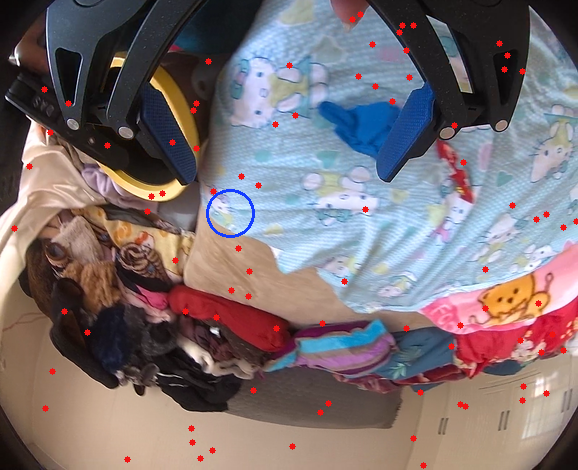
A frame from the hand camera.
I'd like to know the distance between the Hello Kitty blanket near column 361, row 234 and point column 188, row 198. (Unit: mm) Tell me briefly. About 763 mm, straight-line.
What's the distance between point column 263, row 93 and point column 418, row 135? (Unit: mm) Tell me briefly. roughly 188 mm
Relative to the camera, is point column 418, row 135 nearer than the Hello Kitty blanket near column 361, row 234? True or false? true
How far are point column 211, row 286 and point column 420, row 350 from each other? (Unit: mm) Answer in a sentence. My estimate is 803 mm.
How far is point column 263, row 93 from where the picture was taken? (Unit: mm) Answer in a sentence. I'd estimate 196 mm.
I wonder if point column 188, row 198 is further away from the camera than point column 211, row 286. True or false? true
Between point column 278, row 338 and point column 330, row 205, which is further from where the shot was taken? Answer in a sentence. That would be point column 278, row 338.
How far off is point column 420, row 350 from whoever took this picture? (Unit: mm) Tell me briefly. Approximately 642 mm.
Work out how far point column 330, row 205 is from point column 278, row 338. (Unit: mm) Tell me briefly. About 650 mm, straight-line.
